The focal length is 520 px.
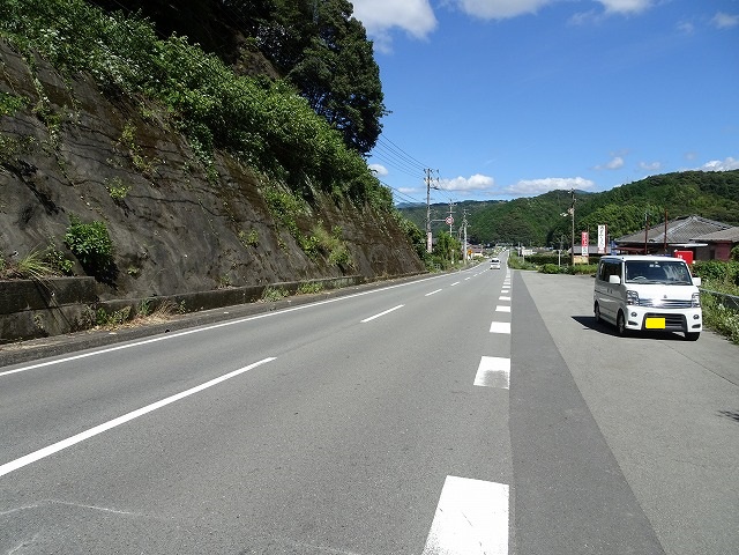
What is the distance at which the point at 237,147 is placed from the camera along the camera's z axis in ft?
71.7

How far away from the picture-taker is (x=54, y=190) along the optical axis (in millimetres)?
10859

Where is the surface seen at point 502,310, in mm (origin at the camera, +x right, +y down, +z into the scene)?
(4205, 1038, 16359)

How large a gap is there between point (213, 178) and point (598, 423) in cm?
1602

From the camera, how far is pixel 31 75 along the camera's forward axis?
40.3 ft

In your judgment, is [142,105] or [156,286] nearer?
[156,286]

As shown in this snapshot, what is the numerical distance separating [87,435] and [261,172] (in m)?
19.9

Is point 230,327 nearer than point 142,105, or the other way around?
point 230,327

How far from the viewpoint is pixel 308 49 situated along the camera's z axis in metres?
36.6

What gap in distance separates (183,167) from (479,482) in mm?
15500

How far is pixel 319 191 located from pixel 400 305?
1535 cm

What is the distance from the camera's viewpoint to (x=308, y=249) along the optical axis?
23.9 metres

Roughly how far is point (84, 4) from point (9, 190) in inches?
434

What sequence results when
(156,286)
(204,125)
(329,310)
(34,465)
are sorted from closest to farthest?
(34,465), (156,286), (329,310), (204,125)

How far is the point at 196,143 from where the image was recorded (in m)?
18.2

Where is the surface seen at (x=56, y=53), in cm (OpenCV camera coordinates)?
(-824, -587, 1363)

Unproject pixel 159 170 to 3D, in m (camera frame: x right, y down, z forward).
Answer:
(-6.19, -3.15, 15.32)

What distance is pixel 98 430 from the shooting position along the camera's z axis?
4.59 metres

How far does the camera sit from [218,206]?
57.7 feet

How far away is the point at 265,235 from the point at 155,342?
10961 mm

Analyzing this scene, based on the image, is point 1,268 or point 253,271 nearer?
point 1,268

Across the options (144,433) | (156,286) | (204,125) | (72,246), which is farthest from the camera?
(204,125)

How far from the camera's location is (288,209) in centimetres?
2359
